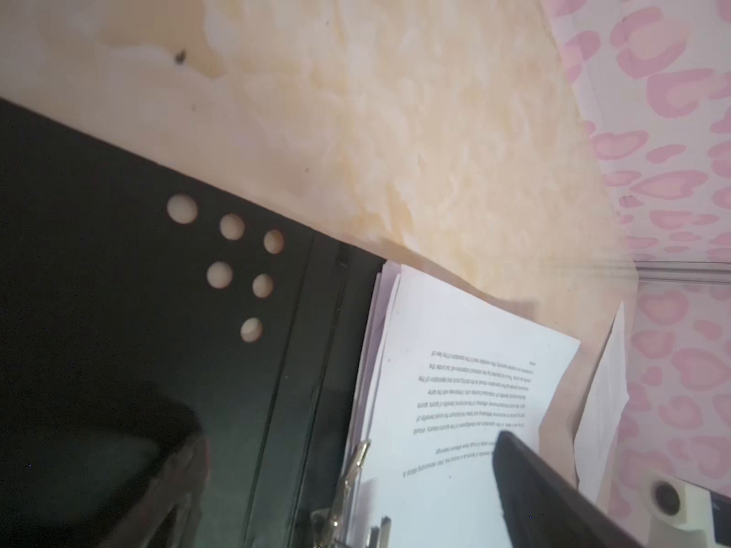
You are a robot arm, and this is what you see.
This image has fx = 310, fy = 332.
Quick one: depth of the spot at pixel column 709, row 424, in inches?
about 23.1 in
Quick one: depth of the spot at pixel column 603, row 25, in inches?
about 12.0 in
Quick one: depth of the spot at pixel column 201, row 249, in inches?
about 3.5 in
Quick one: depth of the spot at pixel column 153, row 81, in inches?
about 3.2 in
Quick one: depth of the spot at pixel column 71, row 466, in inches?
about 2.8 in
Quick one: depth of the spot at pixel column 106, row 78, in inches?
about 2.9 in
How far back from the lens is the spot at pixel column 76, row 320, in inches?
about 2.8 in
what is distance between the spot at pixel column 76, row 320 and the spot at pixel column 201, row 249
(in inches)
about 1.3 in
